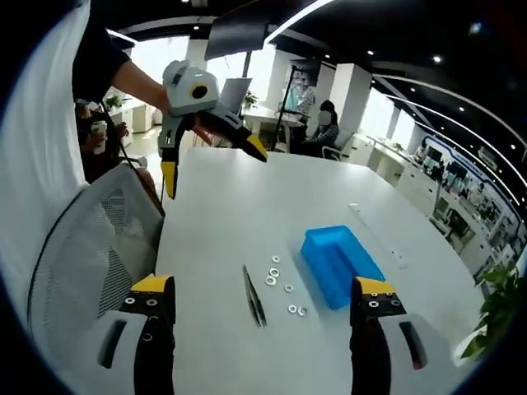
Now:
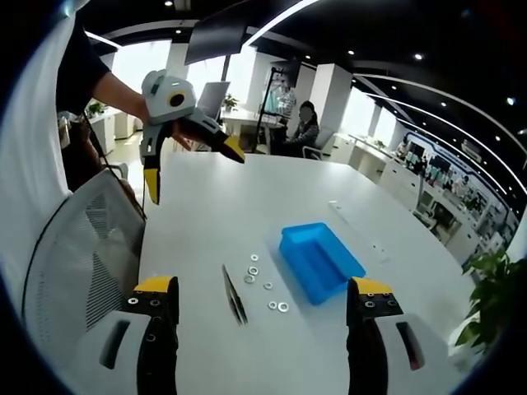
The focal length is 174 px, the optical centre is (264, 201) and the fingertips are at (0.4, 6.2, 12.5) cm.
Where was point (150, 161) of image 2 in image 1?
[168, 154]
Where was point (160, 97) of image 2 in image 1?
[183, 88]
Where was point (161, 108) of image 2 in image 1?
[183, 99]
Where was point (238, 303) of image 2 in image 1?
[258, 305]
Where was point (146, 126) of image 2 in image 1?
[167, 117]
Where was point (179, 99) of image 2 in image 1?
[201, 91]
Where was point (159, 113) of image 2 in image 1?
[180, 105]
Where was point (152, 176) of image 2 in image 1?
[170, 169]
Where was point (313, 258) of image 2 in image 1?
[334, 262]
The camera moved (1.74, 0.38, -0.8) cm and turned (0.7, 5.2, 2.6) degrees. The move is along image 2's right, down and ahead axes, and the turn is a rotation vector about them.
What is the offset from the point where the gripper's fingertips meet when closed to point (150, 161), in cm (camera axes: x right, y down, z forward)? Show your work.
Same point in image 1: (168, 154)
Lens distortion: too large to triangulate
Depth by eye ≈ 19.5 cm
Right of the camera ≈ -15.4 cm
Down from the camera ≈ -5.4 cm
Offset = (right, down, depth) − fingertips = (-15.4, -5.4, 19.5) − (0.4, 6.2, 12.5) = (-15.8, -11.6, 7.0) cm
Is that point where the fingertips would close? no
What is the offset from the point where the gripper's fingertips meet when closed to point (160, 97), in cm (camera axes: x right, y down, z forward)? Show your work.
Same point in image 1: (183, 88)
Lens distortion: too large to triangulate
Depth by eye ≈ 18.0 cm
Right of the camera ≈ -14.4 cm
Down from the camera ≈ -14.6 cm
Offset = (right, down, depth) − fingertips = (-14.4, -14.6, 18.0) − (0.4, 6.2, 12.5) = (-14.8, -20.8, 5.5) cm
Is that point where the fingertips would close? no
